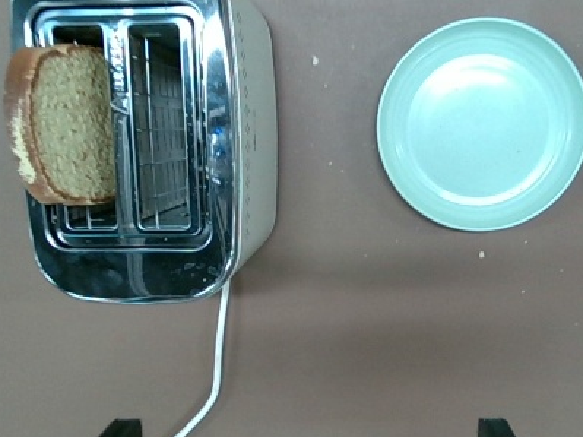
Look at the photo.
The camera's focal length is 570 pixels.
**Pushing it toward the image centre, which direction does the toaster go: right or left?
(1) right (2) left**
(1)

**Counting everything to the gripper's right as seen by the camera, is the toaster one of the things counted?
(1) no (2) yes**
(1)

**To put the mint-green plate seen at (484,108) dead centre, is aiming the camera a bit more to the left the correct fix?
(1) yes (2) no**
(2)

